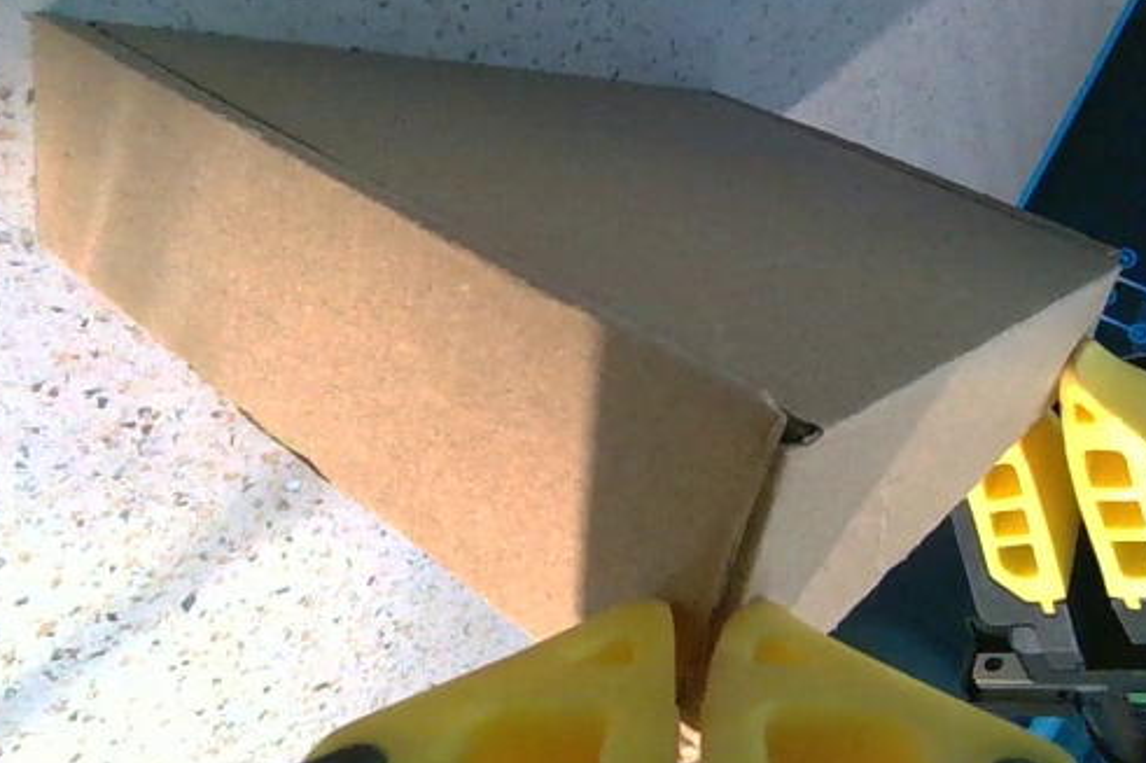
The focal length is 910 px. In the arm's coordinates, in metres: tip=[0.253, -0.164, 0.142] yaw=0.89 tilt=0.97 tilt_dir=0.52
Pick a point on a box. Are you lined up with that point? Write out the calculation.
Box: pixel (631, 341)
Going straight down, the gripper lands at: (434, 474)
Gap right in the picture ≈ 0.015 m
Gap up in the picture ≈ 0.023 m
Picture right, in the arm's axes = (cos(yaw), sin(yaw)) = (cos(0.89), sin(0.89)) = (0.629, 0.777)
Picture up, in the arm's axes = (-sin(yaw), cos(yaw)) = (-0.777, 0.629)
Move = gap right · picture right + gap up · picture up = 0.015 · (0.629, 0.777) + 0.023 · (-0.777, 0.629) = (-0.008, 0.026) m
New position = tip + move = (0.253, -0.164) + (-0.008, 0.026) = (0.245, -0.138) m
Distance to move = √((-0.008)² + 0.026²) = 0.027 m
Lined up (within 0.02 m)? 0.027 ≥ 0.02, so no
